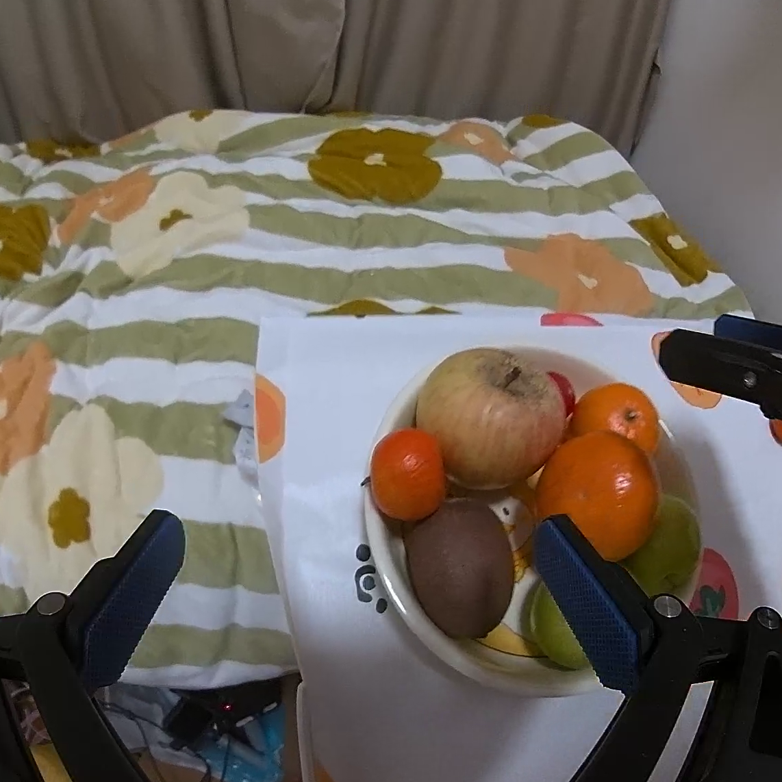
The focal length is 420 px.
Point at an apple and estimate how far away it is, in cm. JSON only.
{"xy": [494, 413], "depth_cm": 17.3}
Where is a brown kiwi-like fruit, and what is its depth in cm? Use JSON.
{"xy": [457, 552], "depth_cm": 16.6}
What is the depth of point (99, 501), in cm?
40.2
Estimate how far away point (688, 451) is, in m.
0.24
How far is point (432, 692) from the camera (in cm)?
16.0
